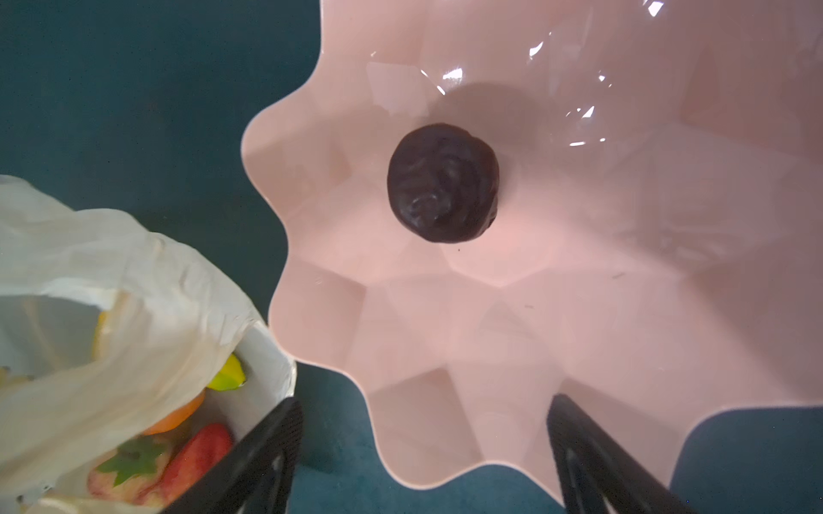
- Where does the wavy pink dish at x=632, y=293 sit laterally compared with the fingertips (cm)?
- Right 10.6 centimeters.
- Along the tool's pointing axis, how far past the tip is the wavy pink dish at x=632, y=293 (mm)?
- 56 millimeters.
